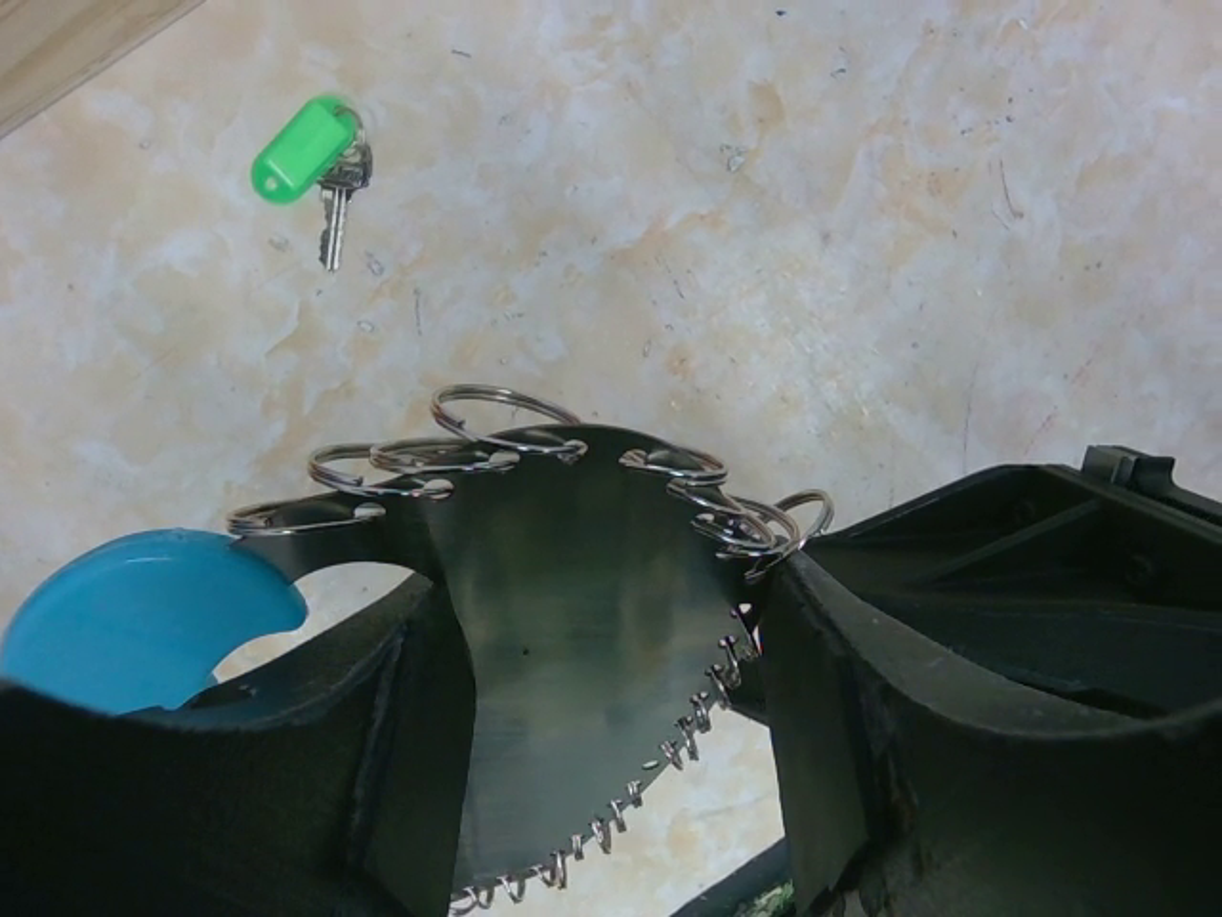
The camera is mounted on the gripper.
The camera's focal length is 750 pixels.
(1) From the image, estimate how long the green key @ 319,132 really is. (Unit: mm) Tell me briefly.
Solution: It comes to about 50 millimetres.
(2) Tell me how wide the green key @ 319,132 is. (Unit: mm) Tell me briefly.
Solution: Somewhere near 21 millimetres.
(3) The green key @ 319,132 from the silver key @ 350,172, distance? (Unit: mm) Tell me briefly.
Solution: 18 millimetres
